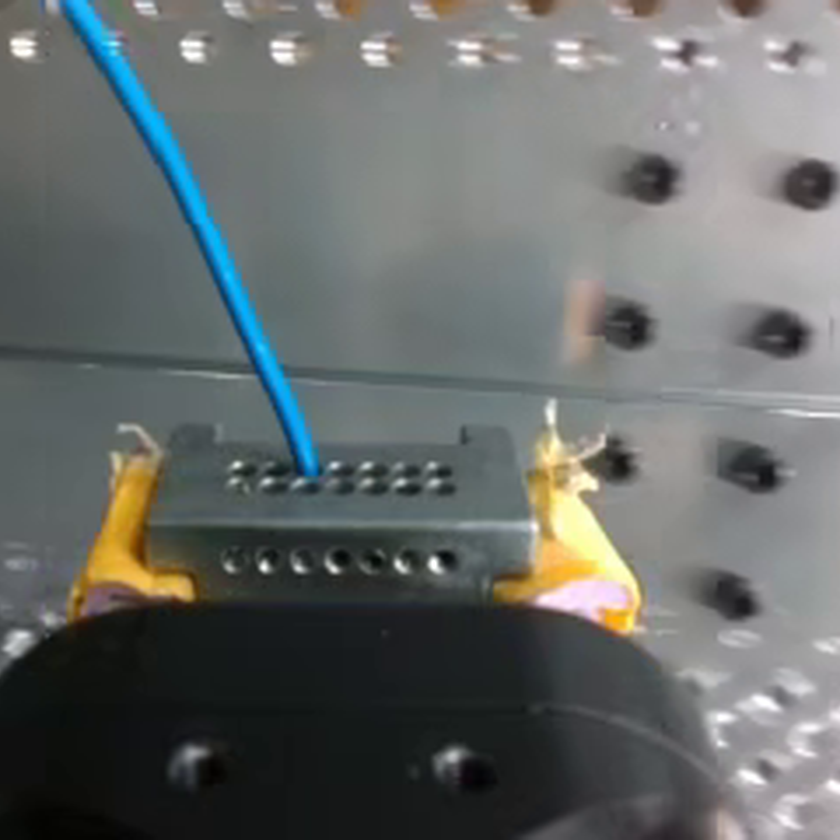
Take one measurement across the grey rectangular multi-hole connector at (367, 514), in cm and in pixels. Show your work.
Physical span ≈ 4.2 cm
Endpoints: (152, 514), (530, 514)
Span in the image = 530 − 152 = 378 px
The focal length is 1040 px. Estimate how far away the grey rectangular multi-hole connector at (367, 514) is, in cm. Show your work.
Depth = focal length × physical span / span in the image = 1040 × 4.2 / 378 = 11.6 cm
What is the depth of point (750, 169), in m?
0.214
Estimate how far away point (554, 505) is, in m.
0.128
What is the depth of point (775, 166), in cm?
21.3
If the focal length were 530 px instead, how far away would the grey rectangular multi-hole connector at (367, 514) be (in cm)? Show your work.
Depth = focal length × physical span / span in the image = 530 × 4.2 / 378 = 5.9 cm
